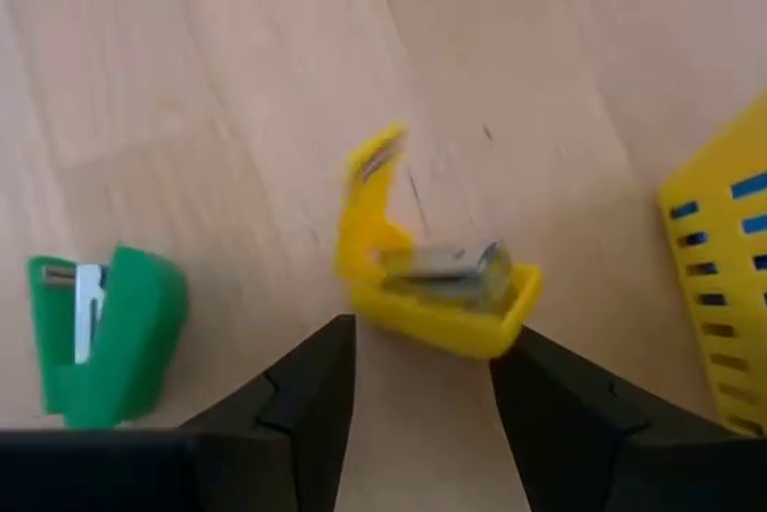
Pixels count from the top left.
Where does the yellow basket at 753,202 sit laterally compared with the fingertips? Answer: 5.7cm right
